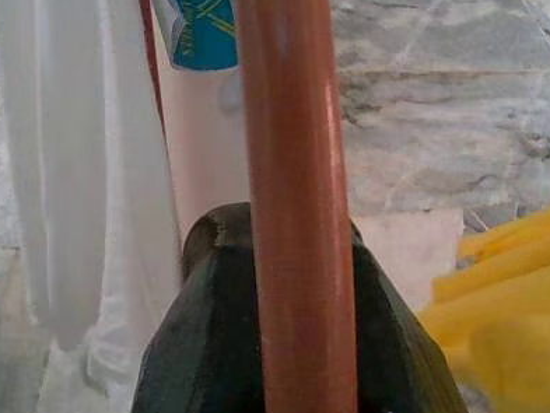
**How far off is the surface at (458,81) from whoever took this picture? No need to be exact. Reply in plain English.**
The depth is 119 centimetres.

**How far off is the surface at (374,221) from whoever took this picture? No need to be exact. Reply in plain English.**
The depth is 96 centimetres.

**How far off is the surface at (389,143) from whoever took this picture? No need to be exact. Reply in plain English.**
The depth is 105 centimetres.

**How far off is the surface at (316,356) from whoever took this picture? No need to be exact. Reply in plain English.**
The depth is 6 centimetres.

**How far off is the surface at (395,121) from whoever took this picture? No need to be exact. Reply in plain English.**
The depth is 108 centimetres.

